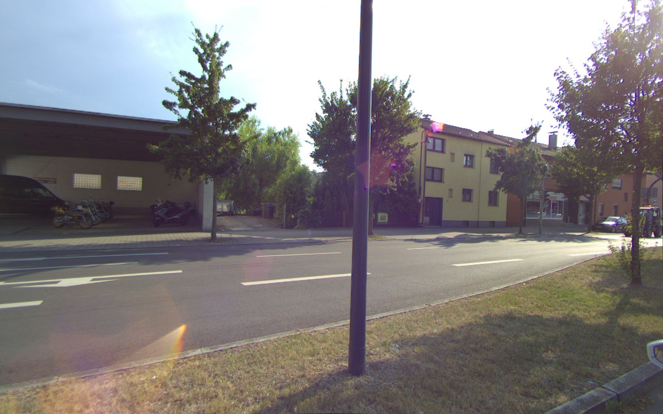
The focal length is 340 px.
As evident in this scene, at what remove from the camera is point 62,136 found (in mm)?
20621

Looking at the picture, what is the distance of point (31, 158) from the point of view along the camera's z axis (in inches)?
1143

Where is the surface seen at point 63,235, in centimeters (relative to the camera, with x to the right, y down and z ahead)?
(-1057, 98, 1329)

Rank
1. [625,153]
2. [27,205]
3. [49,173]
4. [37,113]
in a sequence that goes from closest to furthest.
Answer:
1. [625,153]
2. [37,113]
3. [27,205]
4. [49,173]

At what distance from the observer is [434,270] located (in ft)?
26.4

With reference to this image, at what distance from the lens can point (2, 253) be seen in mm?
9380

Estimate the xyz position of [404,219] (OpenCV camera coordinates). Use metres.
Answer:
(5.16, 0.72, 25.07)

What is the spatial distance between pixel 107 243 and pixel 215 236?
380 centimetres

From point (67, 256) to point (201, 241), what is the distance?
445cm

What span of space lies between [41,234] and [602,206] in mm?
51027

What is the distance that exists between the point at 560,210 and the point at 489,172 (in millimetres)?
15534

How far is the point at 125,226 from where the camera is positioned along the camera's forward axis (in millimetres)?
16841

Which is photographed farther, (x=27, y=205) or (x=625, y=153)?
(x=27, y=205)

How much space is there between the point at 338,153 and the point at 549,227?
77.1 feet

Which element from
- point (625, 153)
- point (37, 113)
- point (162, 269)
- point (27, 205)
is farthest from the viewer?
point (27, 205)

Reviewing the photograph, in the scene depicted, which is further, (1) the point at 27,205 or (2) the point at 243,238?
(1) the point at 27,205

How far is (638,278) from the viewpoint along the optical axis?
275 inches

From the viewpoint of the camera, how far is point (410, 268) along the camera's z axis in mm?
8445

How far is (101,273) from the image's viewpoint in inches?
280

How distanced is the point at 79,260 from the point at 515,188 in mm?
24759

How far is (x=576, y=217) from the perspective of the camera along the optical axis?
125 feet

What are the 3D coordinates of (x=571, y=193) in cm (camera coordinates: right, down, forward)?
(2168, -140, 3108)

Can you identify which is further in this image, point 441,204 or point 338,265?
point 441,204
